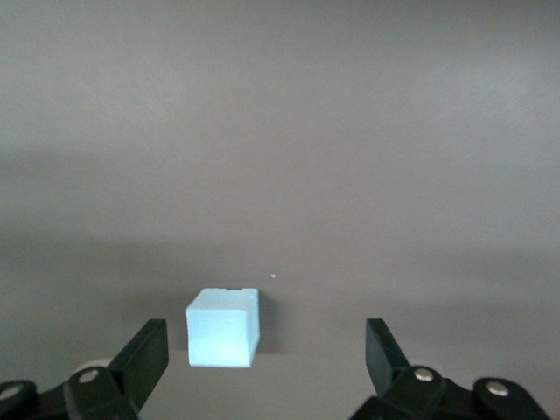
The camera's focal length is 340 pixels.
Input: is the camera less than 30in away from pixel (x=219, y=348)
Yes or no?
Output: yes
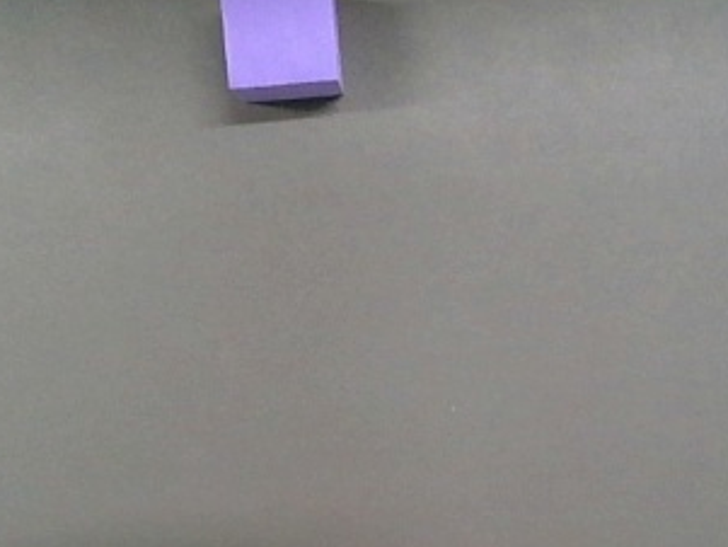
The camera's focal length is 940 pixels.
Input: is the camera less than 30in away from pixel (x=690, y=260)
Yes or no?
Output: yes
